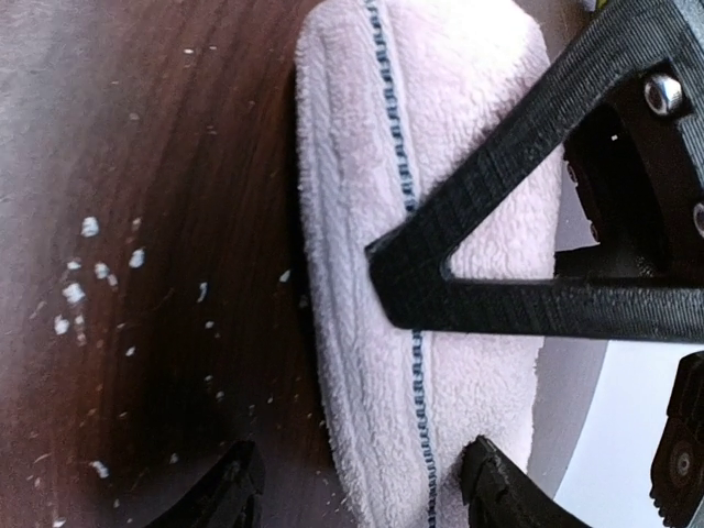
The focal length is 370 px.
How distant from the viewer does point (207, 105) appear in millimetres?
80

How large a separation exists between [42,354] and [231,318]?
5.0 cm

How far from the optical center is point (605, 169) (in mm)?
87

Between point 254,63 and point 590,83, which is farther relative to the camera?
point 254,63

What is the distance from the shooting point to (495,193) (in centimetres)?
6.1

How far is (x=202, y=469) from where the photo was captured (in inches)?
3.54

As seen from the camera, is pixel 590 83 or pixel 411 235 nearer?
pixel 590 83

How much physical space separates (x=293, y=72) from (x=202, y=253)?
0.055 metres

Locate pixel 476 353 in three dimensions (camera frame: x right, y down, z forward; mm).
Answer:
(27, 20, 79)

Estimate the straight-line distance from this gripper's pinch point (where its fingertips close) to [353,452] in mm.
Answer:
7

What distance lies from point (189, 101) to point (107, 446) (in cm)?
8.8

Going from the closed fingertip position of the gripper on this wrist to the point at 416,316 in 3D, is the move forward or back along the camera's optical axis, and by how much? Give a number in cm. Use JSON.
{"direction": "back", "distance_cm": 1.9}

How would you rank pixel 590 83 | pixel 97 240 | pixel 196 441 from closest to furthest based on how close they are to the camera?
pixel 590 83
pixel 97 240
pixel 196 441

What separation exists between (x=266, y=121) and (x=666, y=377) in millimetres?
612

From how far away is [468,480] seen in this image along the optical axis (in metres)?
0.087

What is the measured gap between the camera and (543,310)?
0.200ft

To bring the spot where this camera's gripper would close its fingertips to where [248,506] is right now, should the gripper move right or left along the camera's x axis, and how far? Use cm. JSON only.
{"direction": "left", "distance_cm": 3.0}

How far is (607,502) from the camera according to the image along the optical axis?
0.416 metres

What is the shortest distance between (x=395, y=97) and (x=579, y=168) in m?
0.063

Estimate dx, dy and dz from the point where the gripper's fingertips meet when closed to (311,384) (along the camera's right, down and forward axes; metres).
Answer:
(-0.016, -0.016, 0.020)

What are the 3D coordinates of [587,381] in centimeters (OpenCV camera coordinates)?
(29.5, 15.3, 39.8)

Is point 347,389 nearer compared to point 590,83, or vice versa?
point 590,83

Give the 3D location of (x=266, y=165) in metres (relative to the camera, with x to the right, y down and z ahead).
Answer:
(-0.023, -0.025, 0.093)

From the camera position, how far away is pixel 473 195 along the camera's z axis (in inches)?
2.47

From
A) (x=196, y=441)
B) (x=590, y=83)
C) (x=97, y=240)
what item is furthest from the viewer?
(x=196, y=441)

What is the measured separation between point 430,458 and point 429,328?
0.137 feet

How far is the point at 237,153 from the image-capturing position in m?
0.087
